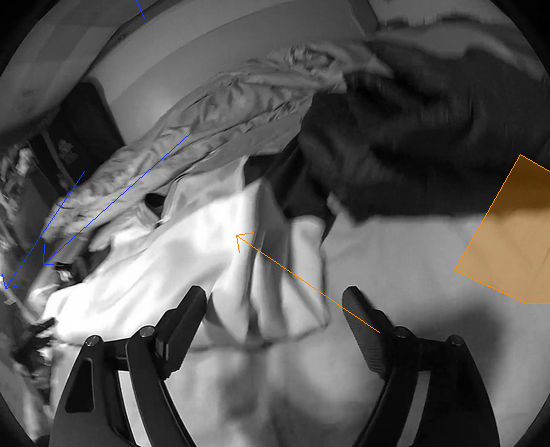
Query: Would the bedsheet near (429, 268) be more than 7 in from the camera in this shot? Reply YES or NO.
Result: NO
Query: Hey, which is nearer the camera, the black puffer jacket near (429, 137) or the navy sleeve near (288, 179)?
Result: black puffer jacket
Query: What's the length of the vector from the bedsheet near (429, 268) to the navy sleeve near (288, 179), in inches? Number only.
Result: 6.0
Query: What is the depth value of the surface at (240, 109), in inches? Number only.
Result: 25.6
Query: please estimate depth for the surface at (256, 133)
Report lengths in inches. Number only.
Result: 22.7
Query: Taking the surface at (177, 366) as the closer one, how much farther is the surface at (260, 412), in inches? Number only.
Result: 0.8
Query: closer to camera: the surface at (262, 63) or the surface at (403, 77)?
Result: surface at (403, 77)
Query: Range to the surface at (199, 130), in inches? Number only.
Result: 25.5
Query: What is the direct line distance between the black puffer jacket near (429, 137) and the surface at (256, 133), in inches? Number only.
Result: 22.5
